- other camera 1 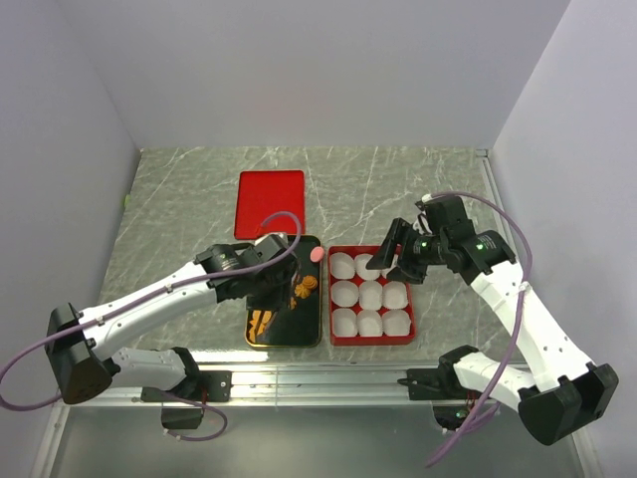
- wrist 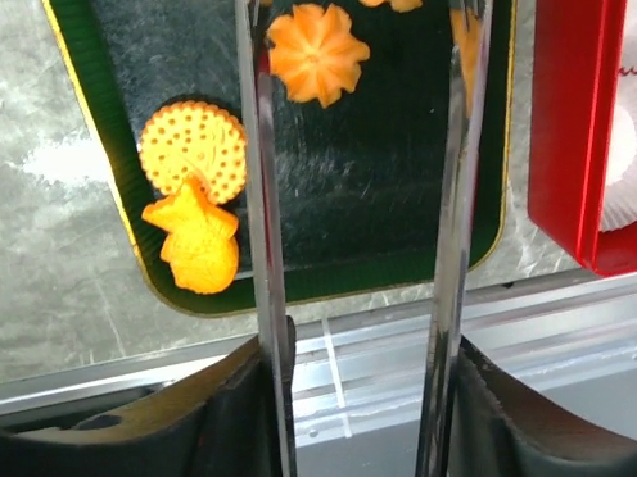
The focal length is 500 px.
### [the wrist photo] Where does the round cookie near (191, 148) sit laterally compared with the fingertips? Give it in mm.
The arm's lateral step to align the jaws with the round cookie near (191, 148) is 81 mm to the left.

